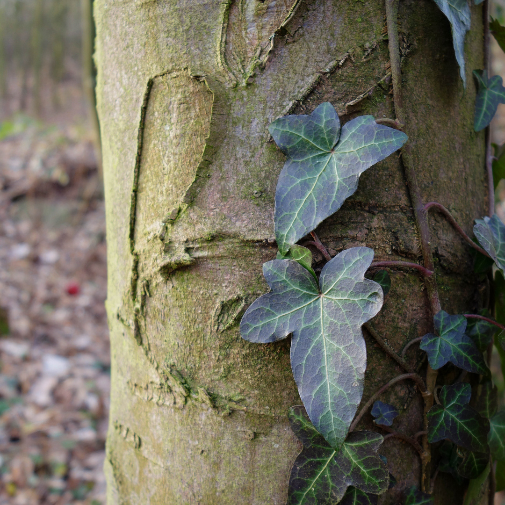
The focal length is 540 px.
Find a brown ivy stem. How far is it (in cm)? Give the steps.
Pixel: (385, 388)
Edges: (350, 423), (420, 377)
Span in the image = √((420 − 350)² + (423 − 377)²) = 84 px
Actual span ≈ 3.5 cm
Distance from the camera = focal length × actual span / span in the image = 540 × 3.5 / 84 = 22.5 cm
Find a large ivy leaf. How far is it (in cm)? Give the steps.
Pixel: (321, 332)
Edges: (299, 263), (335, 445)
Span in the image = √((335 − 299)² + (445 − 263)²) = 186 px
Actual span ≈ 7.0 cm
Distance from the camera = focal length × actual span / span in the image = 540 × 7.0 / 186 = 20.3 cm
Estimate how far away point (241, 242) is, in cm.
21.4
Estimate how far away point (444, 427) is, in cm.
22.9
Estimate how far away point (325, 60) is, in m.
0.22
